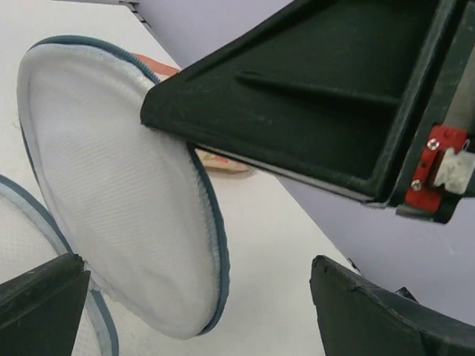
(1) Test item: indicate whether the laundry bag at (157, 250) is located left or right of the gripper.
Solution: left
